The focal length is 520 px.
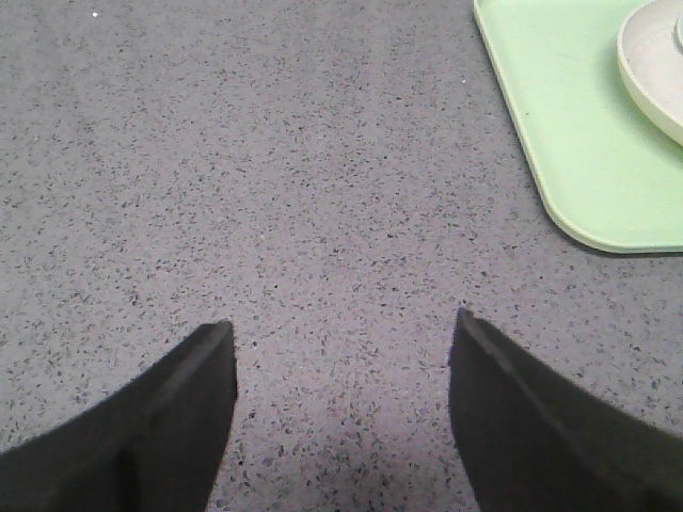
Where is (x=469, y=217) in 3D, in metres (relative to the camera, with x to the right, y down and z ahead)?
(0.072, -0.009, 0.298)

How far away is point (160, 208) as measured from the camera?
0.296 meters

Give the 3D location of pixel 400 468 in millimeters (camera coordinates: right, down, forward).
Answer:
(24, 97, 215)

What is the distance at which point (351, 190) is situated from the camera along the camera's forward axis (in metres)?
0.308

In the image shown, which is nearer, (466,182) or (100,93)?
(466,182)

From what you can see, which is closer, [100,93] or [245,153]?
[245,153]

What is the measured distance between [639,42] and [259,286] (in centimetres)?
32.8

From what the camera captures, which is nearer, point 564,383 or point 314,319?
point 564,383

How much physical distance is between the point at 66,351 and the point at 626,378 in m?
0.259

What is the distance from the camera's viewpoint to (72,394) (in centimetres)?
23.2

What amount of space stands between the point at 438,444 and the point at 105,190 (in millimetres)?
226

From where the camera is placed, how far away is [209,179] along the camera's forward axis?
0.311m

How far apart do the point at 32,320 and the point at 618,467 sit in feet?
0.865

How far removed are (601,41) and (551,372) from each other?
391 millimetres

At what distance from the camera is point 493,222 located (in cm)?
29.6

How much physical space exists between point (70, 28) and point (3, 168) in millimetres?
147

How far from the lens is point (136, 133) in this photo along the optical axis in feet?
1.091

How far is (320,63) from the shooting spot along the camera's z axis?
383mm

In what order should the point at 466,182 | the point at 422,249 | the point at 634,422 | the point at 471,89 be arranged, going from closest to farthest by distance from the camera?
1. the point at 634,422
2. the point at 422,249
3. the point at 466,182
4. the point at 471,89

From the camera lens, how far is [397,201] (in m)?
0.304

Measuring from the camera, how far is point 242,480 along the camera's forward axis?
212 millimetres

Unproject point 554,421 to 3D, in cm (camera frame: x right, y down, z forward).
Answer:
(3.0, 2.7, 7.5)

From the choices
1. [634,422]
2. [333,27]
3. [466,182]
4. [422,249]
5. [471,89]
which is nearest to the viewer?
[634,422]
